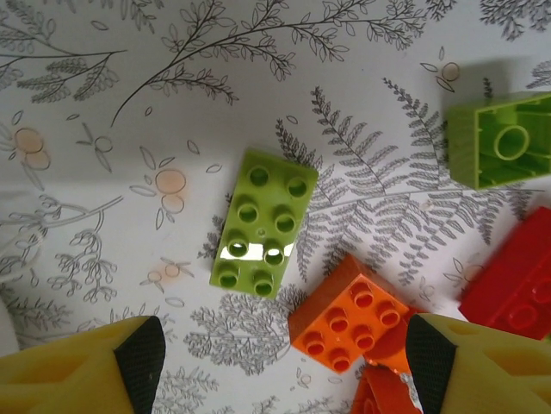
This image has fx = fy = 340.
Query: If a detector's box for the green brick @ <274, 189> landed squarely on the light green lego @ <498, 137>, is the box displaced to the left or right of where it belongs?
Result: Right
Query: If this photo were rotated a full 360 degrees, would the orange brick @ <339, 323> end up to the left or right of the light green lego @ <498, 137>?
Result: Left
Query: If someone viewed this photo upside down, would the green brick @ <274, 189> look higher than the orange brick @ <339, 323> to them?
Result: No
